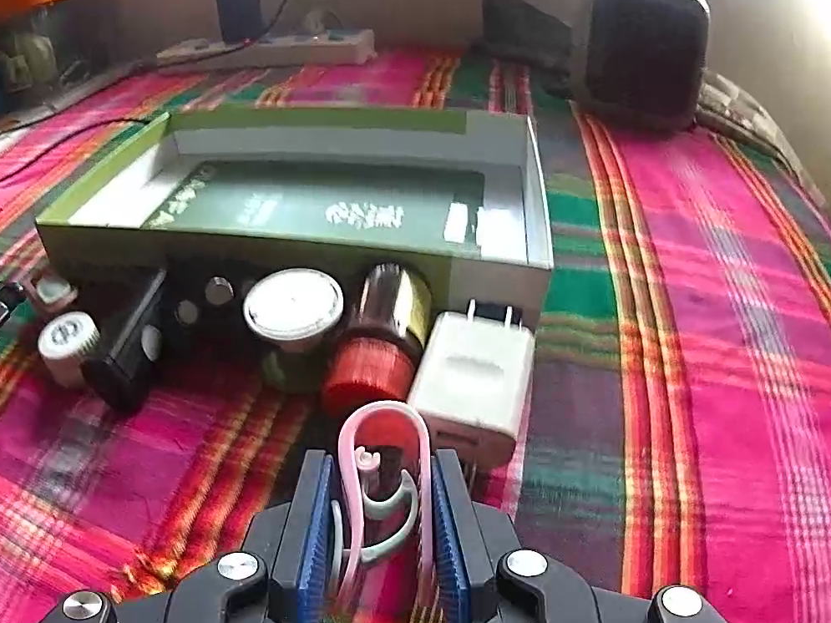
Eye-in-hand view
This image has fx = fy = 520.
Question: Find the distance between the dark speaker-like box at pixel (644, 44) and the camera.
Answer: 12.8 in

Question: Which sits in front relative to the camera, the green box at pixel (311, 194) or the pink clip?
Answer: the pink clip

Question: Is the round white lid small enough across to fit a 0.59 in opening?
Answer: no

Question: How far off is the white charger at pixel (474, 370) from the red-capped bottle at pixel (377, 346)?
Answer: 1.3 in

